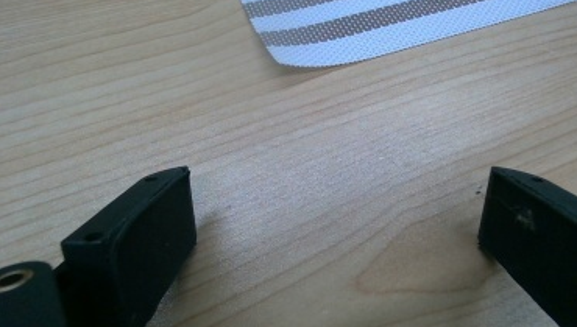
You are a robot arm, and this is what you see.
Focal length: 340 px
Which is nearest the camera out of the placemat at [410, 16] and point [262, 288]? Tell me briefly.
Between the placemat at [410, 16] and point [262, 288], the one closer to the camera is point [262, 288].
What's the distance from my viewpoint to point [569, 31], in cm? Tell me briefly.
Point [569, 31] is at a depth of 13.7 cm.
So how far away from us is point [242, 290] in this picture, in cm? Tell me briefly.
The range from the camera to point [242, 290] is 9.5 cm.
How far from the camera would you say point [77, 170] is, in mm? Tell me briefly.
Along the camera's viewing axis, point [77, 170] is 115 mm out.
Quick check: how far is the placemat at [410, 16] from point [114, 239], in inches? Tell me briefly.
The placemat at [410, 16] and point [114, 239] sit about 5.5 in from each other.
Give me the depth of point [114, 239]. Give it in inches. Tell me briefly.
From the lens, point [114, 239] is about 2.4 in away.
